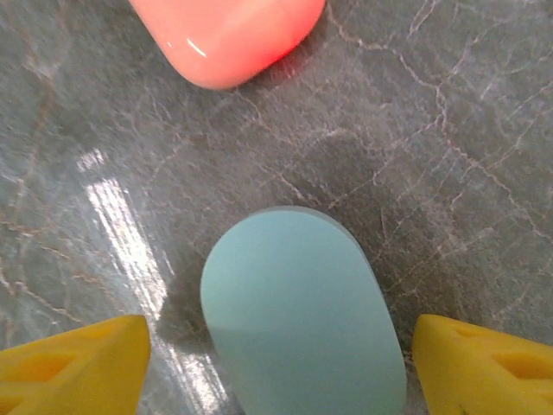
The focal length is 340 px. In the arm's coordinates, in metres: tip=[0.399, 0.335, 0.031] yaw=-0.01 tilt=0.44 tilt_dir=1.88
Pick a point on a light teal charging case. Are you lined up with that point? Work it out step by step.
Light teal charging case: at (302, 311)
Going straight down, the gripper lands at: (281, 331)
Offset right in the picture ≈ 0.008 m
Offset up in the picture ≈ 0.013 m
Picture right, in the arm's axes = (cos(yaw), sin(yaw)) = (cos(-0.01), sin(-0.01)) = (1.000, -0.010)
Picture up, in the arm's axes = (-sin(yaw), cos(yaw)) = (0.010, 1.000)
Move = offset right × picture right + offset up × picture up = 0.008 × (1.000, -0.010) + 0.013 × (0.010, 1.000) = (0.008, 0.013) m
New position = tip + move = (0.399, 0.335) + (0.008, 0.013) = (0.407, 0.348) m
Length of the move = √(0.008² + 0.013²) = 0.015 m
Lined up (within 0.02 m)? 0.015 < 0.02, so yes
